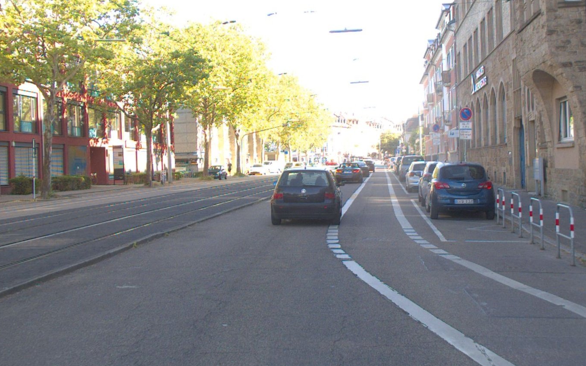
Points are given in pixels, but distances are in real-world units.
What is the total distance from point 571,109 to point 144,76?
3468cm

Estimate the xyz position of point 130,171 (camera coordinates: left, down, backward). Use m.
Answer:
(14.88, -0.97, -64.40)

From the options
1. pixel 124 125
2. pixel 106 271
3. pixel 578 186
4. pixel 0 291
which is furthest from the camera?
pixel 124 125

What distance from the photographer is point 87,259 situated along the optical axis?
10530 millimetres

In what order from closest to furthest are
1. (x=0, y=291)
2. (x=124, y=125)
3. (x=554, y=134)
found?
(x=0, y=291) < (x=554, y=134) < (x=124, y=125)

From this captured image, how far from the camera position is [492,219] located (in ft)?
58.0

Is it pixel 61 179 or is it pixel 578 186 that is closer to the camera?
pixel 578 186

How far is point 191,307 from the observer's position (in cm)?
743

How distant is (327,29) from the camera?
35148 mm

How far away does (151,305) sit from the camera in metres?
7.58

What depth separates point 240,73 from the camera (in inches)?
2706

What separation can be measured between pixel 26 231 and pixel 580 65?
14308 millimetres

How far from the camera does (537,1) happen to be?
2021cm

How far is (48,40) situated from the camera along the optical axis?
35.2 metres

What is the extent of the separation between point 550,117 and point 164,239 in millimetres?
14148

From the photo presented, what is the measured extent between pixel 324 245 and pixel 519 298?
5.25m

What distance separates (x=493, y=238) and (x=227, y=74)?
55.4 m

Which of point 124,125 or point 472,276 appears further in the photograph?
point 124,125

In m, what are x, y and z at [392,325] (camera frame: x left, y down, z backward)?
(-0.93, 1.28, -6.55)

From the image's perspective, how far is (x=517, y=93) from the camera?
96.6 ft

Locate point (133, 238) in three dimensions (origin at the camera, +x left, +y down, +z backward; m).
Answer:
(3.03, 1.00, -13.42)

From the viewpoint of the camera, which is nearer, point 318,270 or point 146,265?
point 318,270

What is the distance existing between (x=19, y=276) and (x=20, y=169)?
126ft
